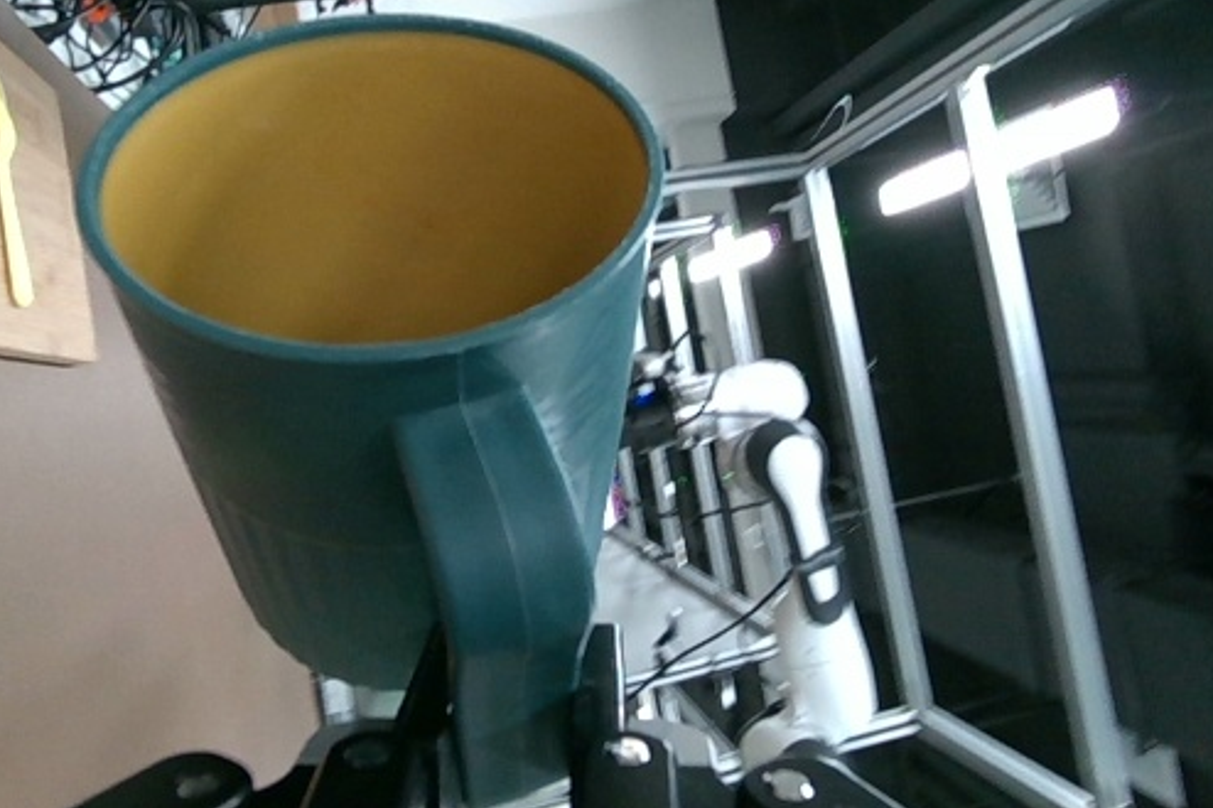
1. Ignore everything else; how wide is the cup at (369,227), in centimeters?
6.5 cm
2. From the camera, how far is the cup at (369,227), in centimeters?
16.8 cm
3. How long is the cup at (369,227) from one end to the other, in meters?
0.108 m
